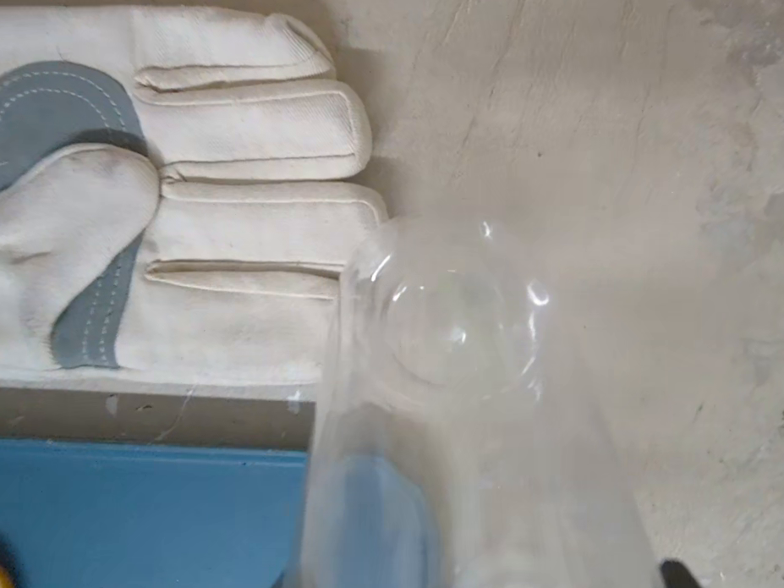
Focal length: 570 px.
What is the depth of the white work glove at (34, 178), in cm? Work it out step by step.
Actual span ≈ 13.2 cm
Edges: (29, 378), (40, 8)
Span in pixels = √((40 - 29)² + (378 - 8)²) = 370 px
Depth = focal length × actual span / span in pixels = 570 × 13.2 / 370 = 20.3 cm
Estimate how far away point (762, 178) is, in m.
0.245
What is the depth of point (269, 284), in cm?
21.6
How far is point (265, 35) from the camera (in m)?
0.212
